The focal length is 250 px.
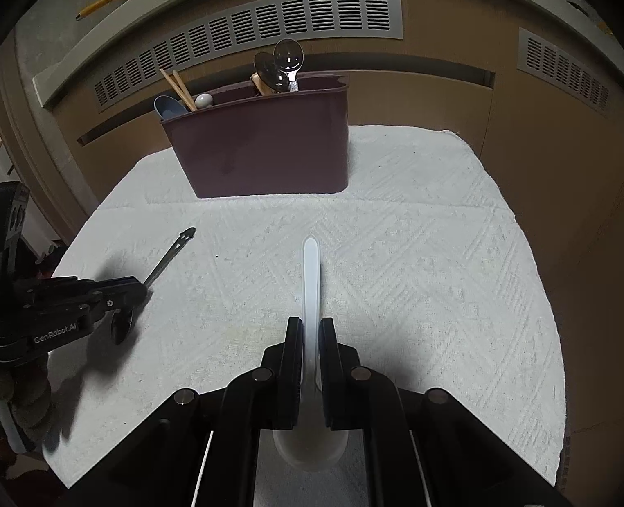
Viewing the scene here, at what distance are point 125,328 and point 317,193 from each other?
220 millimetres

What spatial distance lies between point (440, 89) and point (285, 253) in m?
0.335

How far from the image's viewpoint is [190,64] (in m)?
0.284

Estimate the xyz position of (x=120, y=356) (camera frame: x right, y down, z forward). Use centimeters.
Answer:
(-15.6, 8.3, 14.9)

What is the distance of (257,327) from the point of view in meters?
0.160

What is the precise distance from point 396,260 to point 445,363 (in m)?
0.084

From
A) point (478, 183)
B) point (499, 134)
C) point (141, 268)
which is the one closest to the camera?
point (141, 268)

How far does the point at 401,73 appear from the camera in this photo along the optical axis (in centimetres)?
27.9

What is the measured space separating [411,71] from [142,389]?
0.478 m

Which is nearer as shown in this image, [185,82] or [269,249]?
[269,249]

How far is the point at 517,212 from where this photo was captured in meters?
0.403

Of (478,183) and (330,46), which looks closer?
(478,183)

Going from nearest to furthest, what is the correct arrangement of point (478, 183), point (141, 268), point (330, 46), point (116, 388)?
point (116, 388)
point (141, 268)
point (478, 183)
point (330, 46)

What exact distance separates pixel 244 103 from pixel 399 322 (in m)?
0.205

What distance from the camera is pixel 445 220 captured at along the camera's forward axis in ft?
0.664

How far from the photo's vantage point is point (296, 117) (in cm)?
18.6

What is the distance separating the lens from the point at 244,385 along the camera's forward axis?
7.0 centimetres

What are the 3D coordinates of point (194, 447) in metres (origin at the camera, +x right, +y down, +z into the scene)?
(-0.033, 0.053, 0.048)

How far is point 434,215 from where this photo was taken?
0.684ft

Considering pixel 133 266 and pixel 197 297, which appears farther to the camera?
pixel 133 266

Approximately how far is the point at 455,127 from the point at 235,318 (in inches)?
16.13

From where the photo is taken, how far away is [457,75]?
0.262 metres

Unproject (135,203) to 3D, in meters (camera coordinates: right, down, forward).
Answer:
(-0.256, -0.074, 0.295)
